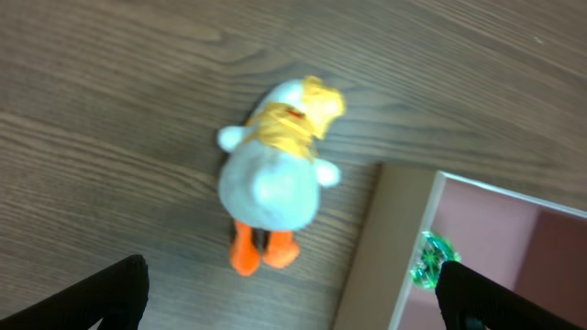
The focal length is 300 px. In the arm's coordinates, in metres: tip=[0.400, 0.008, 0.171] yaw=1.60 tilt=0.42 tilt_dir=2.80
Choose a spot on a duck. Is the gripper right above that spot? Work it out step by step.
Duck: pixel (276, 174)
Spot straight below the gripper: (267, 204)
Gap right in the image ≈ 0.007 m
Gap up in the image ≈ 0.021 m
Image right, in the arm's axes = (cos(yaw), sin(yaw)) = (cos(1.60), sin(1.60)) = (-0.029, 1.000)
Image up, in the arm's axes = (-sin(yaw), cos(yaw)) = (-1.000, -0.029)
Move = gap right · image right + gap up · image up = 0.007 · (-0.029, 1.000) + 0.021 · (-1.000, -0.029) = (-0.021, 0.006) m
New position = tip + move = (0.400, 0.008) + (-0.021, 0.006) = (0.379, 0.014) m
Distance to move = √((-0.021)² + 0.006²) = 0.022 m
Lined up (within 0.02 m)? 0.022 ≥ 0.02, so no
